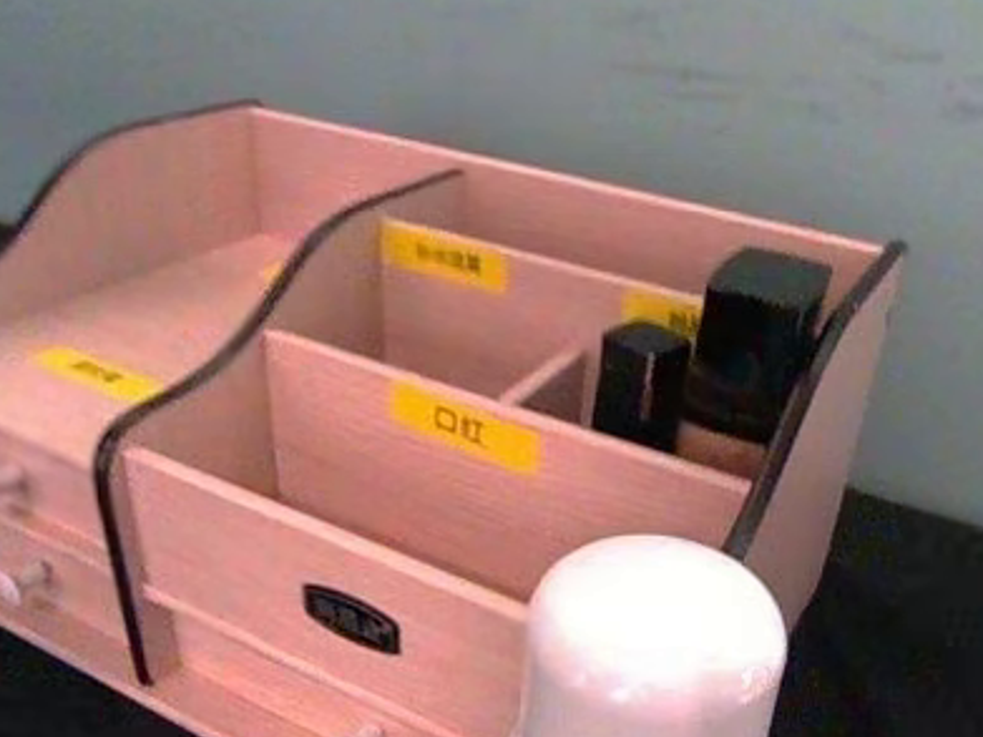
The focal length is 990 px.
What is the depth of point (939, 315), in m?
0.415
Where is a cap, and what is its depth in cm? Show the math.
Position in the image: (657, 642)
Edge pixels: (527, 674), (776, 689)
Size in pixels = √((776 - 527)² + (689 - 674)²) = 249 px
True size ≈ 3.1 cm
Distance from the camera = focal length × true size / size in pixels = 990 × 3.1 / 249 = 12.3 cm
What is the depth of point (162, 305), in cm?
36.7
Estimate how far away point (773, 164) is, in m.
0.417
